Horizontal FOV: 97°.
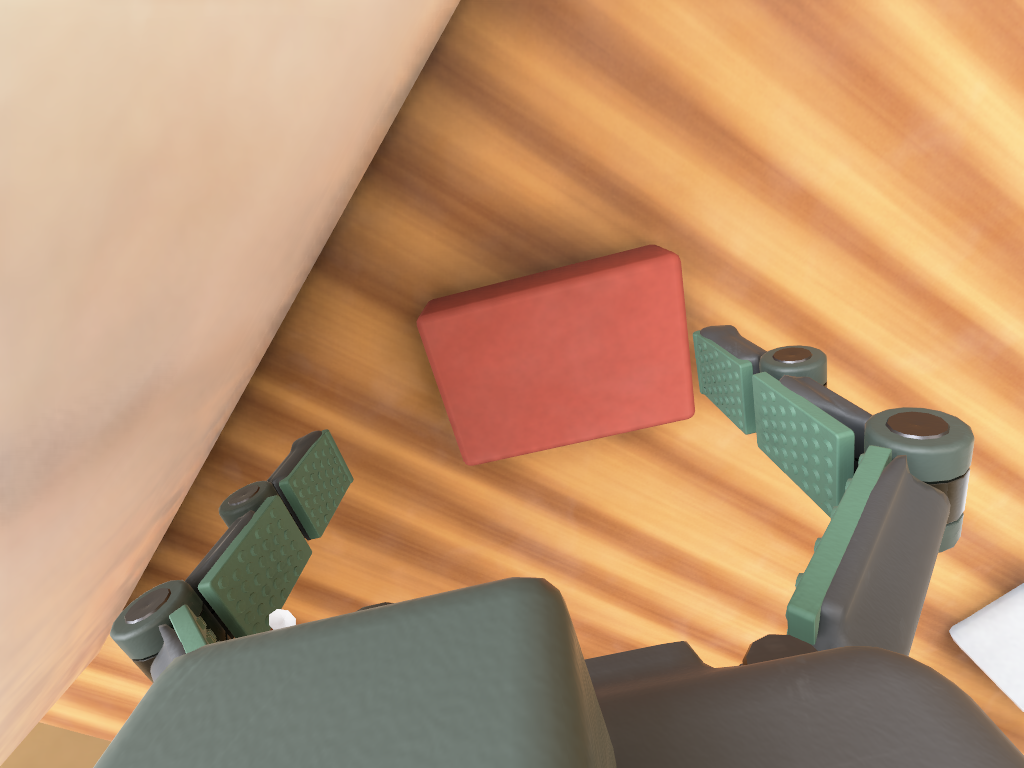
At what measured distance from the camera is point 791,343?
26.9 cm

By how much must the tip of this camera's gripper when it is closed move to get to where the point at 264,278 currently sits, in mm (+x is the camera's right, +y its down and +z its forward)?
(-99, -52, 10)

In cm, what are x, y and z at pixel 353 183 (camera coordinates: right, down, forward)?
(-7.4, -9.4, 21.4)

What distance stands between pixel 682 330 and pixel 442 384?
0.12 m

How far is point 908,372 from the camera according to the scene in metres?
0.28

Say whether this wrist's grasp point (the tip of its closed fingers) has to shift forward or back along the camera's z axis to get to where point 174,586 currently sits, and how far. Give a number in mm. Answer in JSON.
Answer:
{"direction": "back", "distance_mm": 64}

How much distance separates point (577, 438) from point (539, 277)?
0.09m

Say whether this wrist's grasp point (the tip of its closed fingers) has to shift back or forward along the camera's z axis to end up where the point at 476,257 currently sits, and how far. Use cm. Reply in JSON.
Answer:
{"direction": "forward", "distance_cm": 7.5}

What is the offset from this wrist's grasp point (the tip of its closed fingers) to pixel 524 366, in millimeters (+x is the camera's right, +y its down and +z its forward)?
(6, -19, 58)

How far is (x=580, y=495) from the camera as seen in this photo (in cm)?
31.1

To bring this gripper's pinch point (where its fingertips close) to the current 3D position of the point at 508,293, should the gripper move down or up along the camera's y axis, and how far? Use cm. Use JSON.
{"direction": "up", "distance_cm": 5.3}

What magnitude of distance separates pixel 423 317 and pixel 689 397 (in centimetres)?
14.2

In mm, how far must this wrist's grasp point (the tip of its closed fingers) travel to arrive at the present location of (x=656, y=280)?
98

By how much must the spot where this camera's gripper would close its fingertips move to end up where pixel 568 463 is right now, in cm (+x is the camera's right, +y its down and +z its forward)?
(3.7, 4.3, 12.9)

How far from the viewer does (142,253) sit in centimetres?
10.3

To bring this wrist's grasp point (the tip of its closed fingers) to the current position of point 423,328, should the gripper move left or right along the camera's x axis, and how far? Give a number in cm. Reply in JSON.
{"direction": "left", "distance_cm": 4.3}

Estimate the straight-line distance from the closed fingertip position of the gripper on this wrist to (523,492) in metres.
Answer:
0.15

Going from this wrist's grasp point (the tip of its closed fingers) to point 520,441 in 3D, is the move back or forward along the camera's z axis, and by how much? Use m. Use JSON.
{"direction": "forward", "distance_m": 0.075}

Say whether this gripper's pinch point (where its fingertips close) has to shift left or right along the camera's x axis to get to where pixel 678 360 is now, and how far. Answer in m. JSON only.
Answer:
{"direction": "right", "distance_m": 0.084}

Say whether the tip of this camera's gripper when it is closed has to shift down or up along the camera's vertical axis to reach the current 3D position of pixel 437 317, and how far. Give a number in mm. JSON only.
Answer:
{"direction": "up", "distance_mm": 42}
